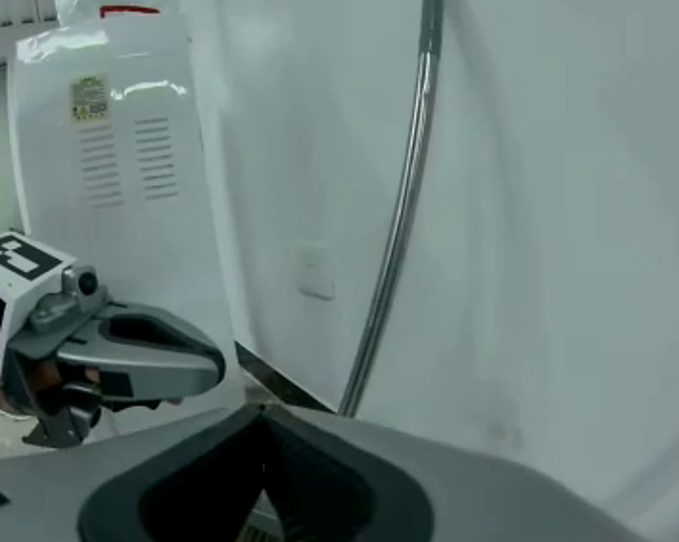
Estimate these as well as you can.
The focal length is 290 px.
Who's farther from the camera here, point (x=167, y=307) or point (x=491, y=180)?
point (x=167, y=307)
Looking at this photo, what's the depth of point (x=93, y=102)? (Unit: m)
0.266
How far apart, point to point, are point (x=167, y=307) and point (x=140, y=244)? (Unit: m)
0.105
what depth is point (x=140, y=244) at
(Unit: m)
0.344
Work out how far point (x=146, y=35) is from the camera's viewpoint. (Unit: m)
0.285
